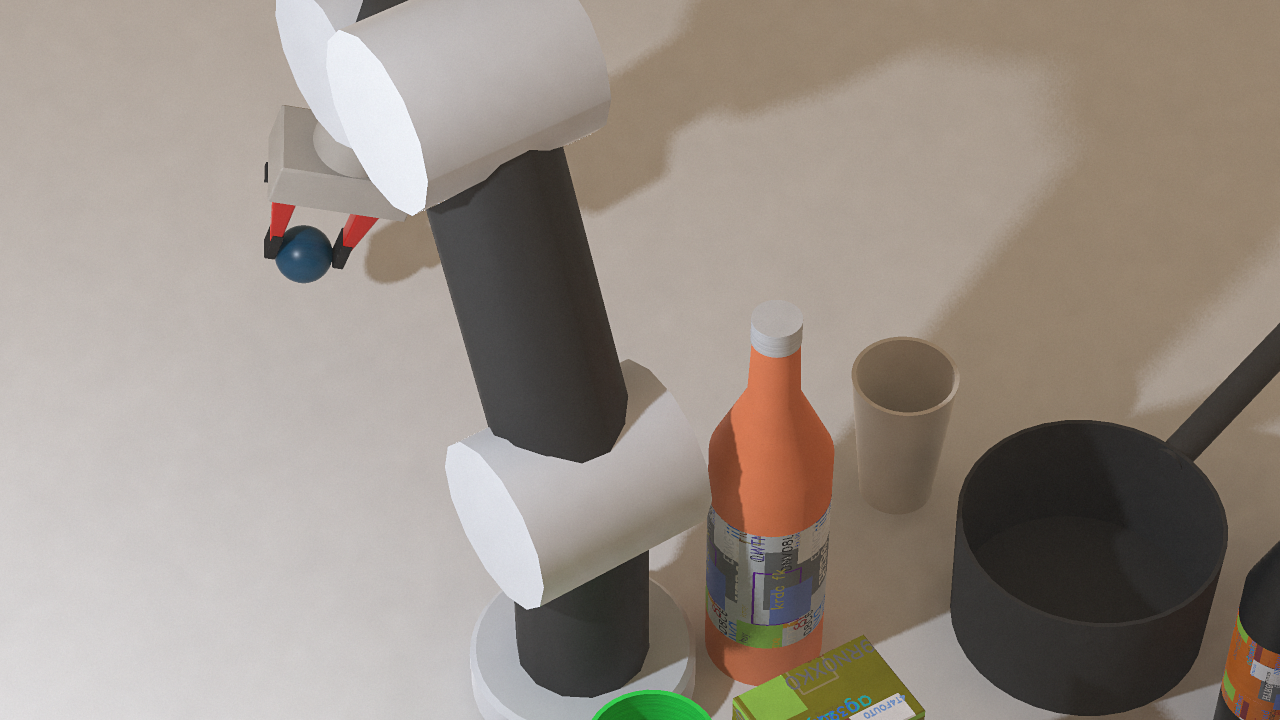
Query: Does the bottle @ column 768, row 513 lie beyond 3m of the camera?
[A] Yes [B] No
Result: B
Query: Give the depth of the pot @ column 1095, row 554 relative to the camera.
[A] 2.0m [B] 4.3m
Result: A
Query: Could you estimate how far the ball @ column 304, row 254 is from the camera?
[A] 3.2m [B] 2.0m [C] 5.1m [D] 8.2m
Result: B
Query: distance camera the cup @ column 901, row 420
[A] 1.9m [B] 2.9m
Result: A
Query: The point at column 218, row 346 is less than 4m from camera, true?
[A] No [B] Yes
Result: B
